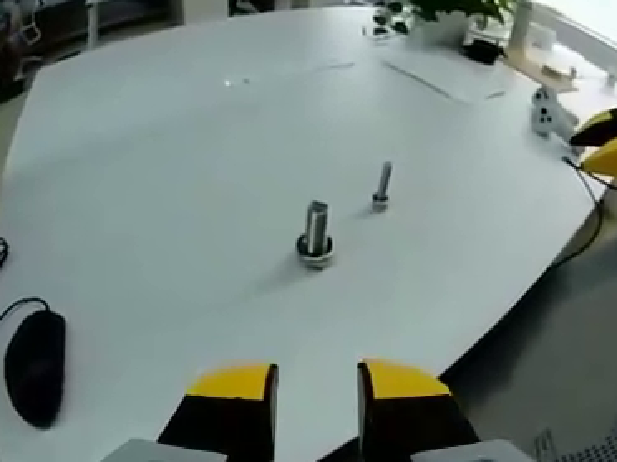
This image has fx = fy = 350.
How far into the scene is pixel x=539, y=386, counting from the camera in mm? 241 mm.
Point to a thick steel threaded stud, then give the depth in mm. x=317, y=222, 301 mm
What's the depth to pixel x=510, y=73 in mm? 819 mm.
